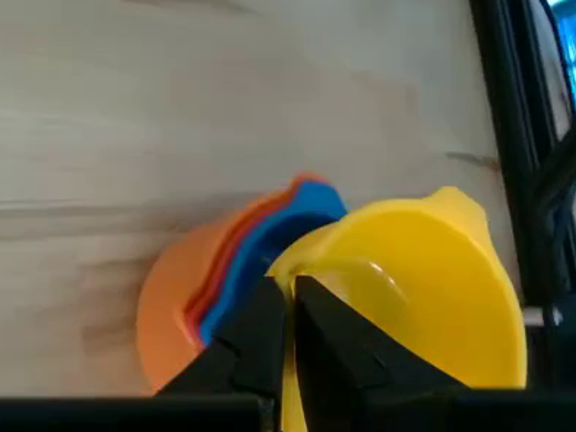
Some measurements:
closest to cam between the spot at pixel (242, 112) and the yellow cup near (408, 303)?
The yellow cup near (408, 303)
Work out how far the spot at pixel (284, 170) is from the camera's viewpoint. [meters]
0.229 m
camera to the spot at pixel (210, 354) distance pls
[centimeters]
6.8 cm
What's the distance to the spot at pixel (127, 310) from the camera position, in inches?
6.5 in
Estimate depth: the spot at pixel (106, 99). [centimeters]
17.2 cm
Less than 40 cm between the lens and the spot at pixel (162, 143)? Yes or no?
Yes
